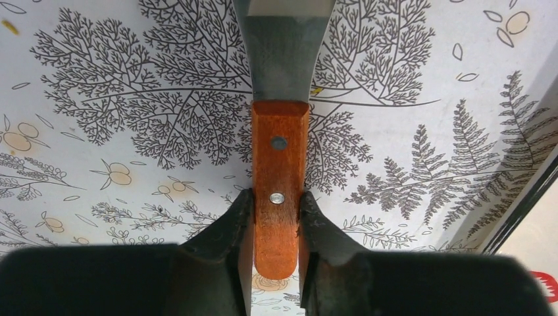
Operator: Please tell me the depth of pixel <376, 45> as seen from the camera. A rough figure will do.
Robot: That's 10 cm.
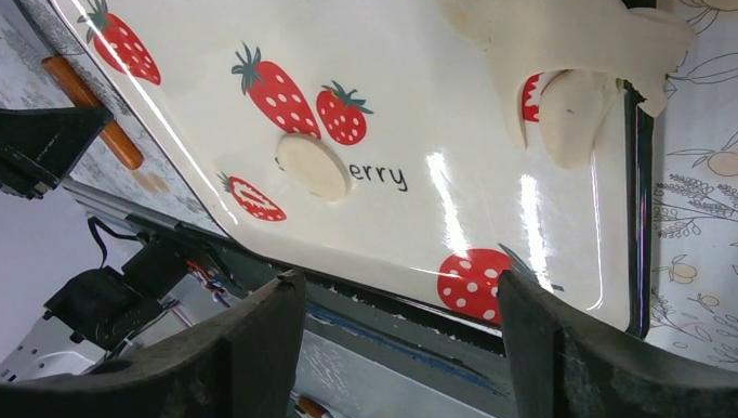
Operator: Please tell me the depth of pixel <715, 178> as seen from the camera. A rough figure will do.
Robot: That's 16 cm.
